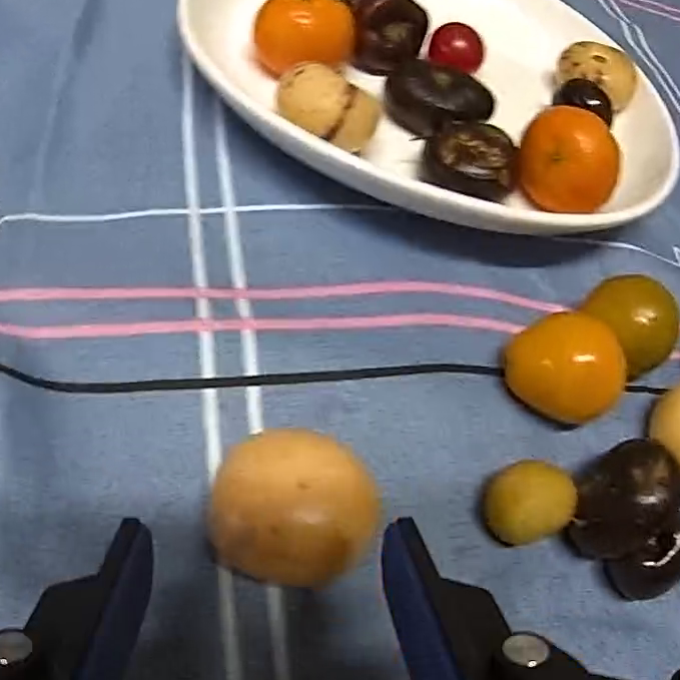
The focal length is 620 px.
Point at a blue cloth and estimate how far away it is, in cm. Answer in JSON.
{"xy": [5, 170], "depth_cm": 22.2}
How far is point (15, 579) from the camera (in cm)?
15.2
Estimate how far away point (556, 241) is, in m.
0.240
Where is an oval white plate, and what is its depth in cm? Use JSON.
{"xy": [523, 25], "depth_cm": 30.9}
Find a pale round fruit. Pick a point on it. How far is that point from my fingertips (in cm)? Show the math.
Where the fingertips would meet: pixel (262, 534), depth ≈ 13.1 cm
Pale round fruit: pixel (294, 509), depth ≈ 14.9 cm
Ahead = object depth − fingertip depth = 14.9 − 13.1 = 1.8 cm
Right of the fingertips ≈ 0.8 cm
Down from the fingertips ≈ -0.1 cm
Total distance = √(ahead² + right² + down²) = √(1.8² + 0.8² + (-0.1)²) = 2.0 cm
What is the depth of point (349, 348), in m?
0.202
